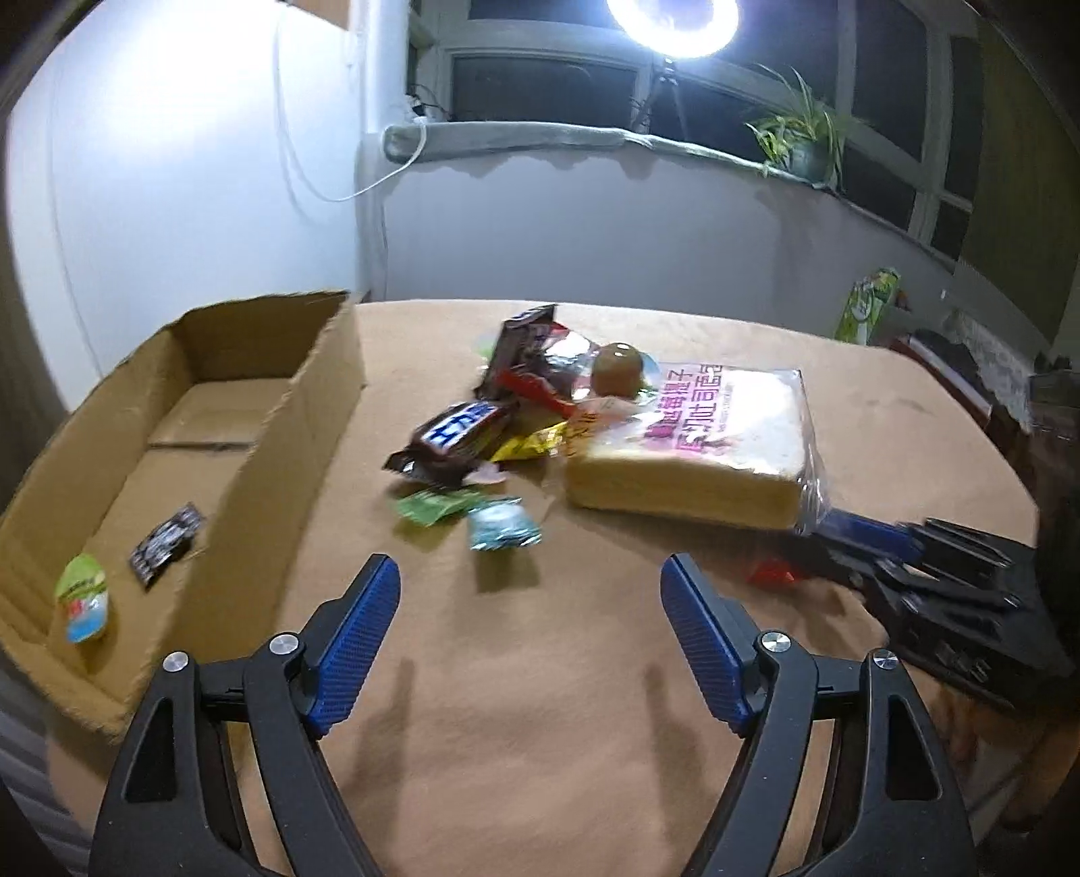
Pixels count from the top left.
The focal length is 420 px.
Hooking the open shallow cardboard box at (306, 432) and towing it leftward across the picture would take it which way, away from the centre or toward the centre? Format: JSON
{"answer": "away from the centre"}
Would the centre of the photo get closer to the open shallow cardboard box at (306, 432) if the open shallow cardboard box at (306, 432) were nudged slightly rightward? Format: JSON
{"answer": "yes"}
